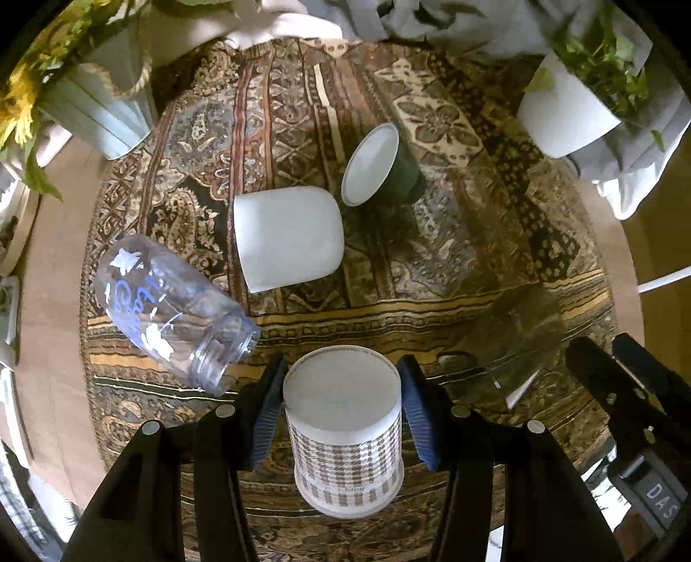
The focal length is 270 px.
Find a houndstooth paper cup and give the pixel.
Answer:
(346, 437)

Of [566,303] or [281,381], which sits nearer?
[281,381]

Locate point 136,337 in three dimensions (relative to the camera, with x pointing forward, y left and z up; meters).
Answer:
(0.125, 0.126, -0.027)

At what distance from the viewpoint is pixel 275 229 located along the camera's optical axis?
0.477 feet

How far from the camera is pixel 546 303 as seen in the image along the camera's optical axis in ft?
0.505

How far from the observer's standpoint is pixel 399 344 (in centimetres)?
19.9

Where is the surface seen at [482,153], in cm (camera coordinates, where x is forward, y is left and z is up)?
(25.7, -17.0, 16.9)

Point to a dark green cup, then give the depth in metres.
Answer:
(379, 166), 0.182 metres

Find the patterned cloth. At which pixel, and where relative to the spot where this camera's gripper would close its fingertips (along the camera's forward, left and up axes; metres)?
(432,268), offset (0.086, -0.077, 0.056)

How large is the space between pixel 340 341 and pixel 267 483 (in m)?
0.132

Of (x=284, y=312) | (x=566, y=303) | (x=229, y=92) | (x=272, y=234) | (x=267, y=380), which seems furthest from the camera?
(x=229, y=92)

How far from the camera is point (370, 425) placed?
0.087m

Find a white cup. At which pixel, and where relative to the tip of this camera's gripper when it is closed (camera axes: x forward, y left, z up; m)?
[287,237], offset (0.018, 0.031, 0.066)

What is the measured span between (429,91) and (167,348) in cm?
41.2

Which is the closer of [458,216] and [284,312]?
[284,312]

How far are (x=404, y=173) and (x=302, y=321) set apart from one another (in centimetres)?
13.3

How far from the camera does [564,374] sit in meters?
0.207

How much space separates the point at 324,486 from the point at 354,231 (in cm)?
18.4

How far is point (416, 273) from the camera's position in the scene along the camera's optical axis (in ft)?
0.701

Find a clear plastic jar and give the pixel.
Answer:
(168,319)

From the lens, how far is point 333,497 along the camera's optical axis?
0.290 feet

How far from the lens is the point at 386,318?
0.203 m
